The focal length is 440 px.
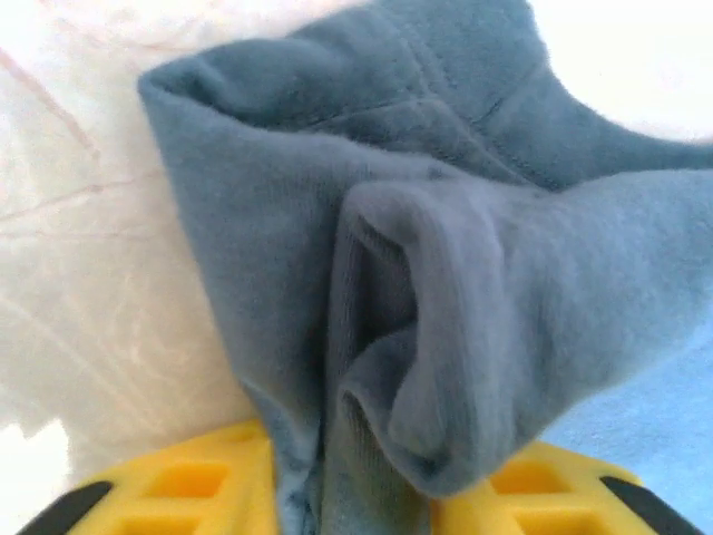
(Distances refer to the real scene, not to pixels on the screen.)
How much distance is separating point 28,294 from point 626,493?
0.088m

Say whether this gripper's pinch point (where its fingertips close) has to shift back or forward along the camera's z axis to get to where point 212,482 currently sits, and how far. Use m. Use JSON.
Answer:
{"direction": "back", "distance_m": 0.022}

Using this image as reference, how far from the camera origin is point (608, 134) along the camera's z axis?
0.088 metres

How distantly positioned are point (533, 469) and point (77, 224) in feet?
0.253

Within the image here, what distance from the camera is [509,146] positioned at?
0.267 feet

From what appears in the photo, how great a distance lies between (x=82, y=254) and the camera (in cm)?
6.3

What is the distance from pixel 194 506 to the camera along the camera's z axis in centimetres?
5.8

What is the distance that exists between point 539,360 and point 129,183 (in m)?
0.065

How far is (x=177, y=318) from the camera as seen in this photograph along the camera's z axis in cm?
7.3

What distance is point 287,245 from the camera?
0.068m

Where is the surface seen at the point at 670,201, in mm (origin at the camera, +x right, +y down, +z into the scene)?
(58, -12, 78)

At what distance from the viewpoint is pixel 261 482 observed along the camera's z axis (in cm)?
6.5

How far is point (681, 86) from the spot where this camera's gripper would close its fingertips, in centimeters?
11.5

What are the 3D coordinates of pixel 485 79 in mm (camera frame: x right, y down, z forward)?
(24, -34, 77)

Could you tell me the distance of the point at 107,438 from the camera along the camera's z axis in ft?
0.245

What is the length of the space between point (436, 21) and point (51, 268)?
7.1cm

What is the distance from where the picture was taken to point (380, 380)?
0.067 metres

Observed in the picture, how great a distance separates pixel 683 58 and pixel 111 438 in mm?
148

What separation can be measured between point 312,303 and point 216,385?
0.084ft

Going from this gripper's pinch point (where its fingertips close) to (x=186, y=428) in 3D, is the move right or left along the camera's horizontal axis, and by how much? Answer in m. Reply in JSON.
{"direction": "left", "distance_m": 0.031}

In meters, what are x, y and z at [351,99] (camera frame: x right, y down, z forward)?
(0.000, -0.027, 0.070)

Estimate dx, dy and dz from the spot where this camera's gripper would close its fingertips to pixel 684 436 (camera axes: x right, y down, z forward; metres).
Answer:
(0.089, 0.010, 0.023)
